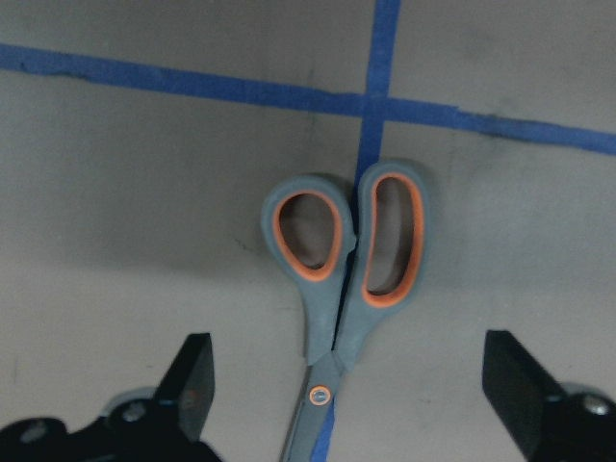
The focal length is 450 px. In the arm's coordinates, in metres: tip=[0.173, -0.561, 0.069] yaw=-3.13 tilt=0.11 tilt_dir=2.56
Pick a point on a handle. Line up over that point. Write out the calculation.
Handle: at (364, 308)
Going straight down, the gripper lands at: (332, 283)
Offset right in the picture ≈ 0.016 m
Offset up in the picture ≈ -0.013 m
Picture right, in the arm's axes = (cos(yaw), sin(yaw)) = (cos(-3.13), sin(-3.13)) = (-1.000, -0.012)
Picture up, in the arm's axes = (-sin(yaw), cos(yaw)) = (0.012, -1.000)
Move = offset right × picture right + offset up × picture up = 0.016 × (-1.000, -0.012) + (-0.013) × (0.012, -1.000) = (-0.016, 0.013) m
Target = tip + move = (0.173, -0.561) + (-0.016, 0.013) = (0.157, -0.548) m
Length of the move = √((-0.016)² + 0.013²) = 0.021 m
Lined up before moving (within 0.02 m)? 0.021 ≥ 0.02, so no
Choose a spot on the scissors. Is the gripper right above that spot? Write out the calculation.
Scissors: at (332, 348)
Going straight down, the gripper lands at: (332, 283)
Offset right in the picture ≈ 0.001 m
Offset up in the picture ≈ -0.036 m
Picture right, in the arm's axes = (cos(yaw), sin(yaw)) = (cos(-3.13), sin(-3.13)) = (-1.000, -0.012)
Picture up, in the arm's axes = (-sin(yaw), cos(yaw)) = (0.012, -1.000)
Move = offset right × picture right + offset up × picture up = 0.001 × (-1.000, -0.012) + (-0.036) × (0.012, -1.000) = (-0.001, 0.036) m
Target = tip + move = (0.173, -0.561) + (-0.001, 0.036) = (0.172, -0.525) m
Length of the move = √((-0.001)² + 0.036²) = 0.036 m
Lined up (within 0.02 m)? 0.036 ≥ 0.02, so no
